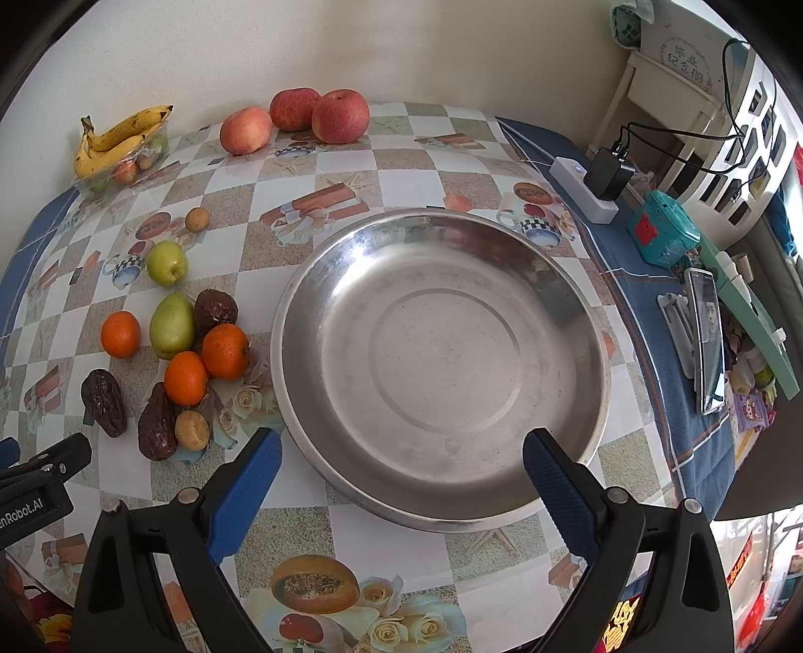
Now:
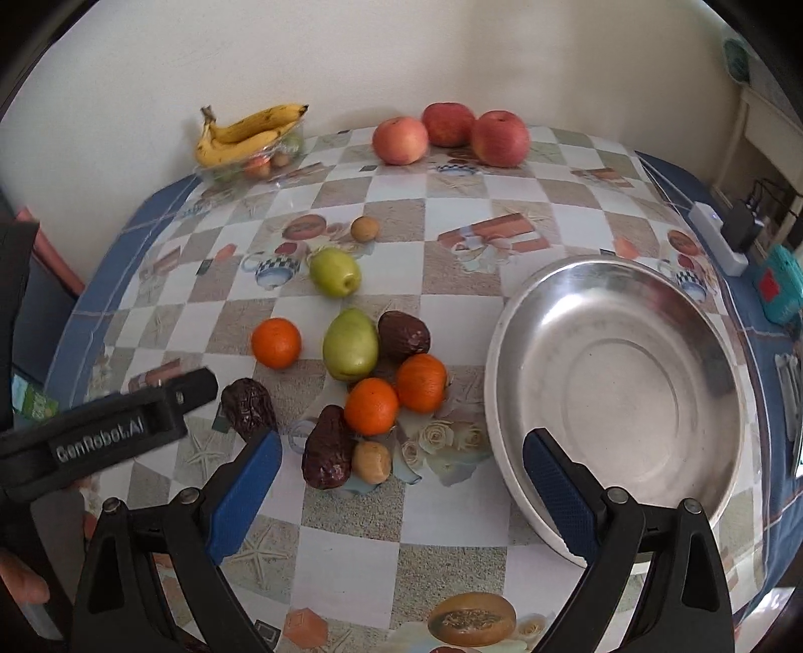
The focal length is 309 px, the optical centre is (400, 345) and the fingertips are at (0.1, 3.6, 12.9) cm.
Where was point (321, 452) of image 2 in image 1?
[146, 424]
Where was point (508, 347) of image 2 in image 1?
[305, 309]
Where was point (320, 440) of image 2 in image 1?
[147, 415]
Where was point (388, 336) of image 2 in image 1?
[199, 312]
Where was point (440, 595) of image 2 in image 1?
[274, 559]
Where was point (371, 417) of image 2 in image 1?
[179, 386]
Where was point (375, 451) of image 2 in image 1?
[189, 419]
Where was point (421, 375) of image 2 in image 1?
[217, 342]
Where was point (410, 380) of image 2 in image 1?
[209, 348]
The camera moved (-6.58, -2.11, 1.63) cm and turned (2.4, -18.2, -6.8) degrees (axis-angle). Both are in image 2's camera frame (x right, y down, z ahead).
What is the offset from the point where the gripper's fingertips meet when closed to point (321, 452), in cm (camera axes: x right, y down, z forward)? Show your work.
Match in image 1: (146, 424)
Lens distortion: too large to triangulate
Estimated depth ≈ 16.3 cm
Right of the camera ≈ -4.4 cm
Down from the camera ≈ 6.0 cm
From the fingertips = (right, down, depth) - fingertips = (-4.4, 6.0, 16.3) - (0.1, 3.6, 12.9) = (-4.5, 2.4, 3.4) cm
Would closing now pinch that exact spot? no
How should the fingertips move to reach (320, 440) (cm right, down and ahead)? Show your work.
Match in image 1: (147, 415)
Lens distortion: too large to triangulate
Estimated depth ≈ 16.9 cm
Right of the camera ≈ -4.6 cm
Down from the camera ≈ 5.5 cm
From the fingertips = (right, down, depth) - fingertips = (-4.6, 5.5, 16.9) - (0.1, 3.6, 12.9) = (-4.7, 1.9, 4.0) cm
Would closing now pinch that exact spot? no
